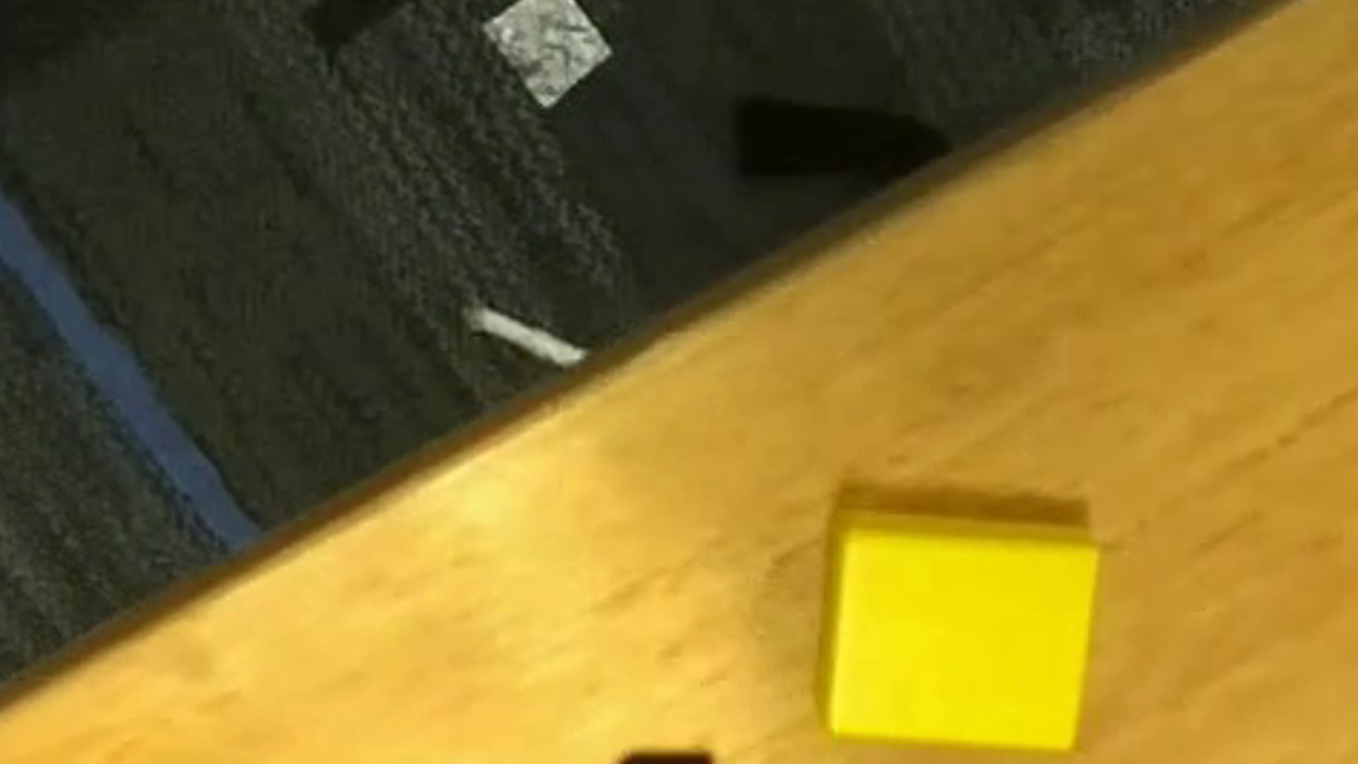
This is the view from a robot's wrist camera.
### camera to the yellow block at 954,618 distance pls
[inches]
It's 10.1 inches away.

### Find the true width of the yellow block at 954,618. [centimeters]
roughly 3.2 centimeters

